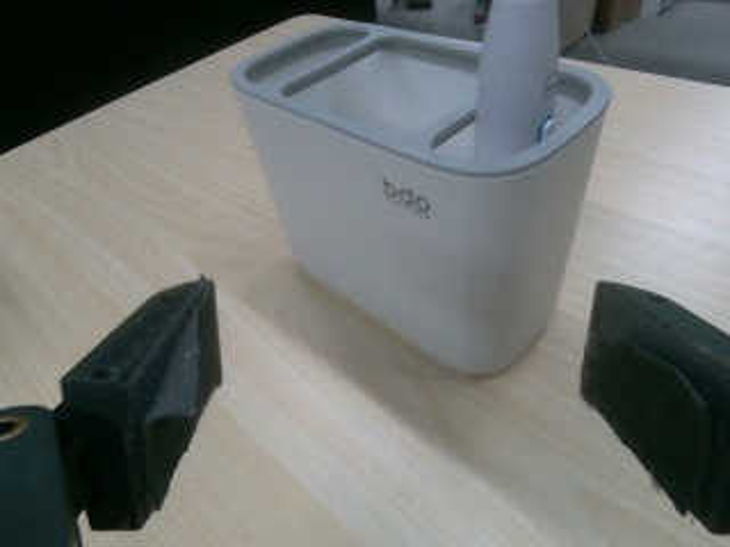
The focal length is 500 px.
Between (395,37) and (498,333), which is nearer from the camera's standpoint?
(498,333)

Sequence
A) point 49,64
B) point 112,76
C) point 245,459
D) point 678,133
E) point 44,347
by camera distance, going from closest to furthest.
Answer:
point 245,459 < point 44,347 < point 678,133 < point 49,64 < point 112,76

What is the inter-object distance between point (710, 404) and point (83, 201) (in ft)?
1.319

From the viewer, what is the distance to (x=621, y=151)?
33.3 cm

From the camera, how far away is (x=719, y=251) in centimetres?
26.0

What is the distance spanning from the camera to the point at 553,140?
147 millimetres

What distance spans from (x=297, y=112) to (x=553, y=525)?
0.577ft

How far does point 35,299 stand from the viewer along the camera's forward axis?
0.296 metres

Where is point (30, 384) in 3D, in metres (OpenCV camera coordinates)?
(-0.173, 0.057, 0.251)

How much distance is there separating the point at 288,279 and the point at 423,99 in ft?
0.397

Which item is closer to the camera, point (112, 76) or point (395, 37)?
point (395, 37)

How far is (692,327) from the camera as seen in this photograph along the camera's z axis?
0.254 ft

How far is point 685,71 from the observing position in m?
1.850

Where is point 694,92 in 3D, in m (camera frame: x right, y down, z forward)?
(0.250, -0.138, 0.379)

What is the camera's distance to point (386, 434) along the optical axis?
21.0 centimetres

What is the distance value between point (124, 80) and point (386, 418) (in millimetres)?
643

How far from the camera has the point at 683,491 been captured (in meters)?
0.074

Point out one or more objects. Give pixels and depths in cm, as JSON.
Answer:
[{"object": "holder", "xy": [420, 229], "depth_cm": 17.1}, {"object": "toothbrush handle", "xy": [516, 69], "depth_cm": 14.3}]
